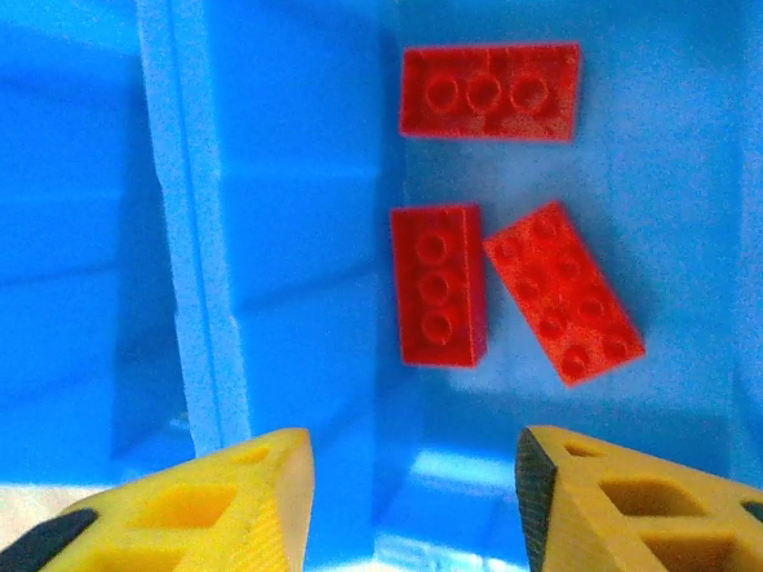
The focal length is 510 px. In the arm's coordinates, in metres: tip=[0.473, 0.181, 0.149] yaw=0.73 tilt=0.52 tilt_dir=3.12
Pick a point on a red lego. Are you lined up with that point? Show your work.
Red lego: pixel (577, 319)
Spot straight below the gripper: (525, 323)
Gap right in the picture: about 0.019 m
Gap up in the picture: about 0.003 m
Picture right, in the arm's axes = (cos(yaw), sin(yaw)) = (cos(0.73), sin(0.73)) = (0.745, 0.667)
Picture up, in the arm's axes = (-sin(yaw), cos(yaw)) = (-0.667, 0.745)
Move = gap right * picture right + gap up * picture up = 0.019 * (0.745, 0.667) + 0.003 * (-0.667, 0.745) = (0.012, 0.015) m
Goal = tip + move = (0.473, 0.181) + (0.012, 0.015) = (0.485, 0.196) m
Distance to move = sqrt(0.012^2 + 0.015^2) = 0.019 m
Lined up (within 0.02 m)? 0.019 < 0.02, so yes
